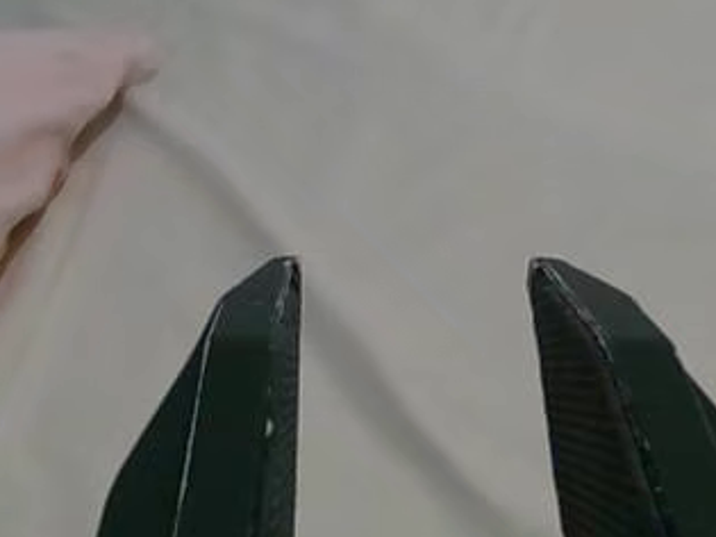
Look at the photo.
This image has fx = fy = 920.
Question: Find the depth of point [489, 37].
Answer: 63.3 centimetres.

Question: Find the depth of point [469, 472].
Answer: 36.4 centimetres.

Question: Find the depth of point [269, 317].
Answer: 9.3 centimetres.

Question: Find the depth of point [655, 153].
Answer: 50.1 centimetres.

